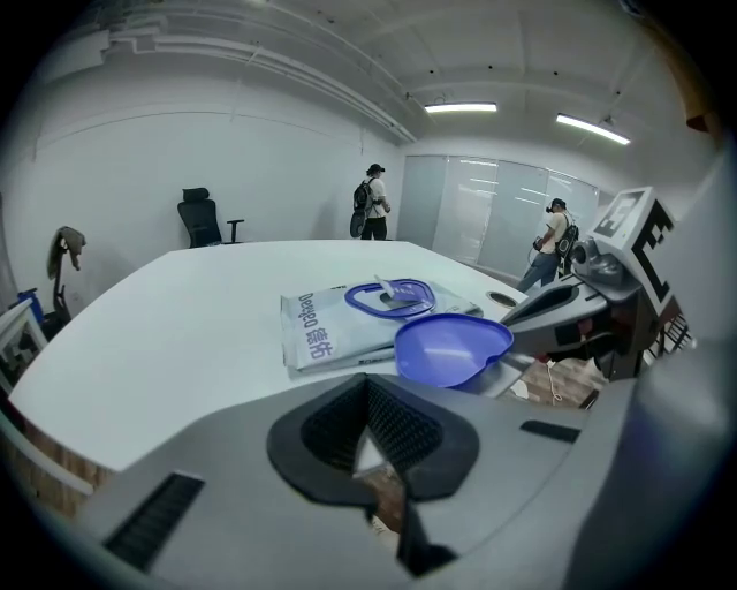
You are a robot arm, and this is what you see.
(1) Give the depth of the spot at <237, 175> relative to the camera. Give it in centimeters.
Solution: Its depth is about 160.0 centimeters.
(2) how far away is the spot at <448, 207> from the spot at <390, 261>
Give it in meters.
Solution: The distance is about 3.913 meters.
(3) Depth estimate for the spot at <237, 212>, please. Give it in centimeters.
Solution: It's roughly 179.6 centimeters from the lens.
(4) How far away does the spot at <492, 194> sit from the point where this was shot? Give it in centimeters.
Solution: It's about 277.4 centimeters away.
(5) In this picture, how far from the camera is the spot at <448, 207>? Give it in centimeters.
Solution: 342.4 centimeters from the camera.
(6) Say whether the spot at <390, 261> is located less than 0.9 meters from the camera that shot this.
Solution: Yep
